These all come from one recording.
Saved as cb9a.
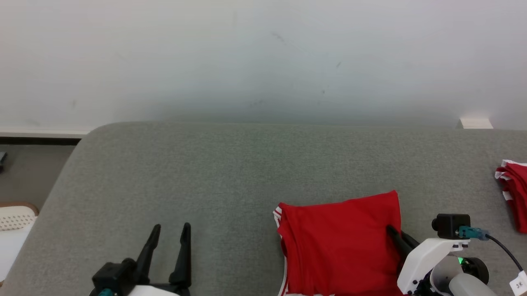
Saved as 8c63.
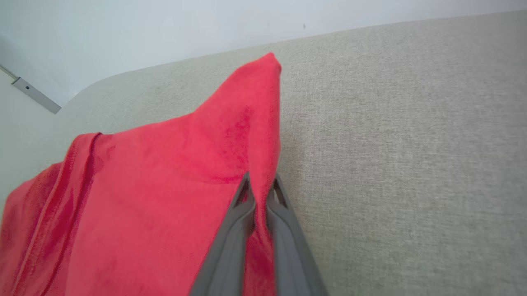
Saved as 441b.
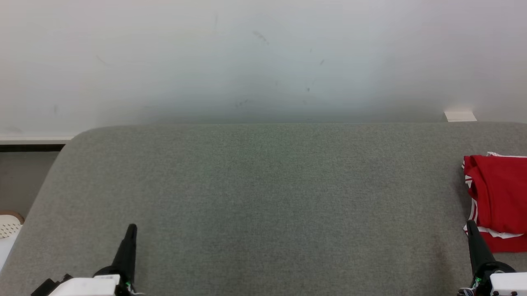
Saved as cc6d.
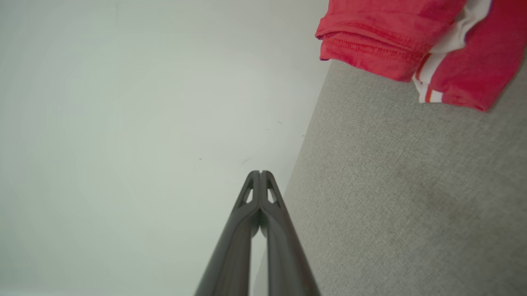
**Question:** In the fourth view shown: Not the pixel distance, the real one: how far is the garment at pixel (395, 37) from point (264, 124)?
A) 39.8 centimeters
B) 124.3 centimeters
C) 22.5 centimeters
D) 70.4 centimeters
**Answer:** A) 39.8 centimeters

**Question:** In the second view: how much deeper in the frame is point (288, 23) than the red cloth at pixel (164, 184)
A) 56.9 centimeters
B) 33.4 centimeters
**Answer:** B) 33.4 centimeters

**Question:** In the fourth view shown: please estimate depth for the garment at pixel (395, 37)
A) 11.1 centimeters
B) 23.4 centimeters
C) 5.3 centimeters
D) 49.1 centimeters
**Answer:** A) 11.1 centimeters

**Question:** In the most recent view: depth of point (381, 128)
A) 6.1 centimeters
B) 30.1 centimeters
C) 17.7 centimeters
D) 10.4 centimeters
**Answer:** C) 17.7 centimeters

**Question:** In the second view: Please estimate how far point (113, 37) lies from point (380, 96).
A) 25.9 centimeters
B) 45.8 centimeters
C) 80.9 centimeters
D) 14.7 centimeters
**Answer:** C) 80.9 centimeters

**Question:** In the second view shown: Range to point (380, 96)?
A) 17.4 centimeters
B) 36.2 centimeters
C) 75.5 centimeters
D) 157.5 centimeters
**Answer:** A) 17.4 centimeters

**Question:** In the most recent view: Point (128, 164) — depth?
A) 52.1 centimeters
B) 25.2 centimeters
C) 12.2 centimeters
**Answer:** A) 52.1 centimeters

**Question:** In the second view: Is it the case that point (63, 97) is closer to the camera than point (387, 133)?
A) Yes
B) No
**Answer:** B) No

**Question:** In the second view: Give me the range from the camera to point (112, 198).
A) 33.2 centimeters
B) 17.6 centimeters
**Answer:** B) 17.6 centimeters

